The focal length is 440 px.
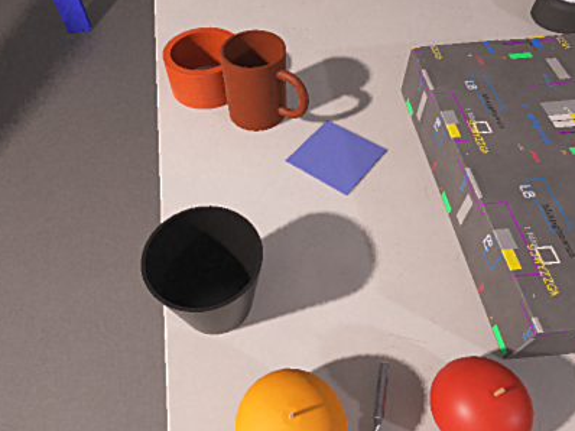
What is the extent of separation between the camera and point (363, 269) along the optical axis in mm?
395

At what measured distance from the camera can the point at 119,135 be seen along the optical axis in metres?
1.718

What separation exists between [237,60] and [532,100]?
303 millimetres

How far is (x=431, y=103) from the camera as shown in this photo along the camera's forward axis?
17.62 inches

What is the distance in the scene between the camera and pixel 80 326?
4.114ft

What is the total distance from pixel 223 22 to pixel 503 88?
38.8 cm

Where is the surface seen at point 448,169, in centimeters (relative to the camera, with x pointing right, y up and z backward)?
(15.0, 4.2, -42.0)

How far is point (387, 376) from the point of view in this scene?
33.4cm

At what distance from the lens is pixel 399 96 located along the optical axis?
0.531 meters

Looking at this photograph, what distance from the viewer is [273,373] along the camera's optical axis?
0.943 feet

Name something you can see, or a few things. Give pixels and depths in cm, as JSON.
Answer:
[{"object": "box", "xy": [569, 198], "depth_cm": 36.5}, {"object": "cup", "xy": [204, 266], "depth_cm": 38.3}]

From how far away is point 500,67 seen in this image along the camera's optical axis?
465 millimetres

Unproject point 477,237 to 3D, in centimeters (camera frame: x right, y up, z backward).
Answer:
(15.8, -1.9, -37.4)
